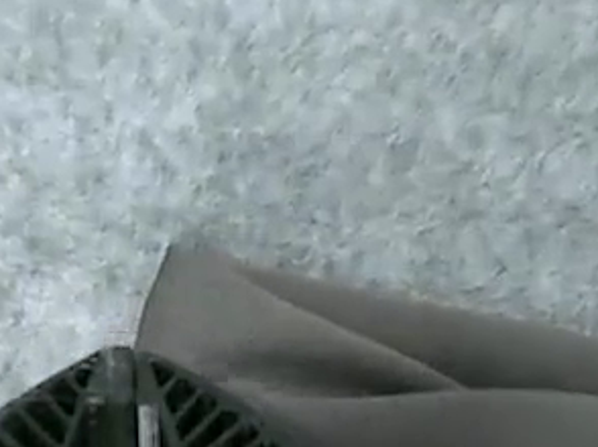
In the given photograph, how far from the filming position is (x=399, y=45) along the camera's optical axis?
0.476 ft

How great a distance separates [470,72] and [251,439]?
0.071m

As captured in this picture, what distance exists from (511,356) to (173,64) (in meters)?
0.070

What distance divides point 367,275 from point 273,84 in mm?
34

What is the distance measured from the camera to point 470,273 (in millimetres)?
153

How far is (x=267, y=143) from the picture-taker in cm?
14.4

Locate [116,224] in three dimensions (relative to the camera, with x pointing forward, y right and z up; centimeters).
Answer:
(14.0, -2.8, 0.0)

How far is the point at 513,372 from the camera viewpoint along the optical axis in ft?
0.500

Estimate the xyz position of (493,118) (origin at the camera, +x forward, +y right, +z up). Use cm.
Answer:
(15.0, 3.0, 1.6)

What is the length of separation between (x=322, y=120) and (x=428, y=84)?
1.7 cm

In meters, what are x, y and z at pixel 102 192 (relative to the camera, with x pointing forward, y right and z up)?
(0.139, -0.030, 0.005)

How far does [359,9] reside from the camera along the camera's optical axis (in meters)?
0.143

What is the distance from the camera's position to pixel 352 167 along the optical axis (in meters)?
0.147

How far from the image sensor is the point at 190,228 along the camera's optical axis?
143 mm

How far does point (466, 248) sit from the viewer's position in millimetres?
153

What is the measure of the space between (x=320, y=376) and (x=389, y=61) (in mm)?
50

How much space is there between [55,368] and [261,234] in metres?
0.038

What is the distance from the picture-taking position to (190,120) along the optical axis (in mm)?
140
